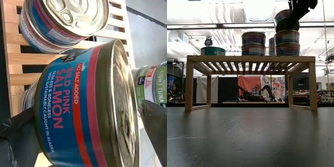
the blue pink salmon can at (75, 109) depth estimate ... 7 centimetres
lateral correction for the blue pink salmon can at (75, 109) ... Left
